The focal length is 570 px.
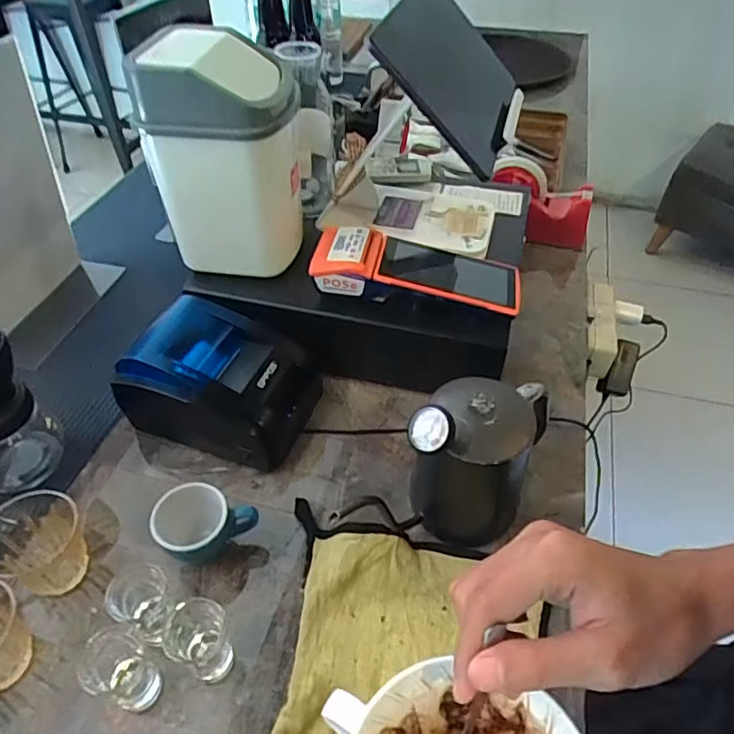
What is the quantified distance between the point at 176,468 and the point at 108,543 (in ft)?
0.310

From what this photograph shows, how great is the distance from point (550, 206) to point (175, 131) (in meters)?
0.555

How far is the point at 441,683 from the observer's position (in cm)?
28.5

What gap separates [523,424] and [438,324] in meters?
0.162

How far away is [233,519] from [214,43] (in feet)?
1.471

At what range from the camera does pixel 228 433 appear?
549 millimetres

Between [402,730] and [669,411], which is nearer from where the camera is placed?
[402,730]

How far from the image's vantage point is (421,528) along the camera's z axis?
0.532m

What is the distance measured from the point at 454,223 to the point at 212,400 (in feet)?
1.207

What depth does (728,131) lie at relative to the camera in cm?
215.2

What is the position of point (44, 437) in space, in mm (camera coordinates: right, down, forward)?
(-341, 74, 599)

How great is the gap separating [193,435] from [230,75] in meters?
0.363

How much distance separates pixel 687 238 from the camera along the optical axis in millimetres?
2301

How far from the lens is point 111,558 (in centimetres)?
51.0

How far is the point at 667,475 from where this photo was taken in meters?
1.871

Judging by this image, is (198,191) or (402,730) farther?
(198,191)

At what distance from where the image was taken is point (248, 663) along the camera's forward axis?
17.88 inches

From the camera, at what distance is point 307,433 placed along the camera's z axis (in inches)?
24.12

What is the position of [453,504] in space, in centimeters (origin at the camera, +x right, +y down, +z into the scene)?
(8.0, 12.6, 52.1)

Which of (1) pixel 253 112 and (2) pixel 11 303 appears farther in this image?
(2) pixel 11 303

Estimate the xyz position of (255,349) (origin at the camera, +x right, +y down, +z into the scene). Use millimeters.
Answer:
(-118, -18, 601)

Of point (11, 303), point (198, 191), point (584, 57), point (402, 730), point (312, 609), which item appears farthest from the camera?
point (584, 57)

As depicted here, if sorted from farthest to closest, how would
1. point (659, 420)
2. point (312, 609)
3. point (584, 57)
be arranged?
point (659, 420) > point (584, 57) > point (312, 609)
